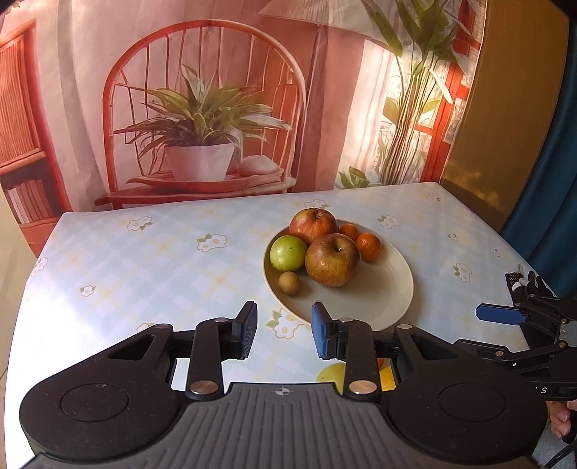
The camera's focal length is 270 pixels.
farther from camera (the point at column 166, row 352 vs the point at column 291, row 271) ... the point at column 291, row 271
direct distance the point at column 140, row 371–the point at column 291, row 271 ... 27 cm
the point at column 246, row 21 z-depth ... 35 cm
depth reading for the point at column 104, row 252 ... 34 cm
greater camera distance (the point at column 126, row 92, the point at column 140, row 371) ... the point at column 126, row 92
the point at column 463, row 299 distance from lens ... 34 cm
